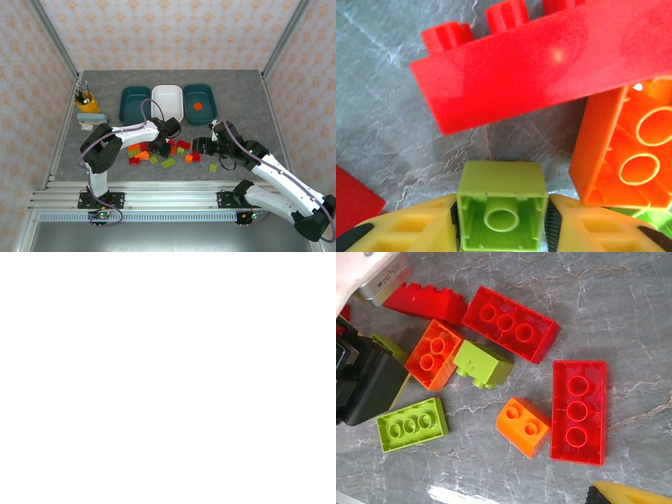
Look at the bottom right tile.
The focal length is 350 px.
fingertips—the orange brick at [522, 426] distance?
a: 21cm
b: 14cm

b

How far is the red brick at [578, 411] laterally from where the fingertips are?
a: 8cm left
b: 8cm right

b

lateral offset of the green brick at [412, 424] from the gripper fingers?
a: 4cm right
b: 4cm left

b

How much farther forward along the approach axis is the green brick at [412, 424] than the fingertips?
a: 18cm
b: 11cm

a

